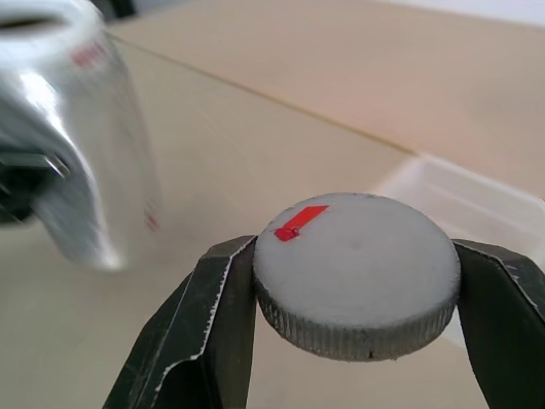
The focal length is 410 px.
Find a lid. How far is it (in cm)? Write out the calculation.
Pixel: (356, 271)
Edge pixels: (255, 277), (460, 277)
Apparent size = 460 - 255 = 205 px
Real size ≈ 4.5 cm
Depth = focal length · real size / apparent size = 410 · 4.5 / 205 = 9.0 cm
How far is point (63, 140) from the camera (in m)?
0.140
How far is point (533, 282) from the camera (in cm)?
7.0
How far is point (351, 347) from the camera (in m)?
0.078
